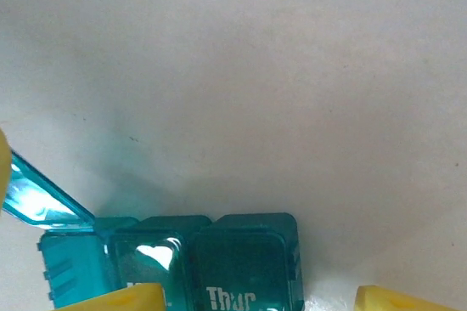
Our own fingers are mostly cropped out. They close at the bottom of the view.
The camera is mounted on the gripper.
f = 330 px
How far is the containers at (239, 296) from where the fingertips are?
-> 0.007 m.
